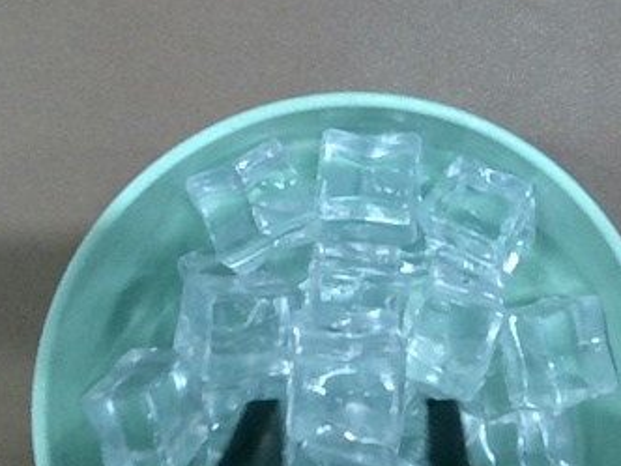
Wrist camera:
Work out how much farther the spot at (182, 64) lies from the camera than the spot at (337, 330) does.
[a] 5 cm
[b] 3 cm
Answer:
b
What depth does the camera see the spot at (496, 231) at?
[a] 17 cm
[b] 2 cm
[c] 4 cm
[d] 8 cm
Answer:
a
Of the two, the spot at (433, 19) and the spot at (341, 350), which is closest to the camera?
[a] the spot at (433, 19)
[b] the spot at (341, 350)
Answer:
b
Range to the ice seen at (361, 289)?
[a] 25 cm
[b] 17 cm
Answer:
b
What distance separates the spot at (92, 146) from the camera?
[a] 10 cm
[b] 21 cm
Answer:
b
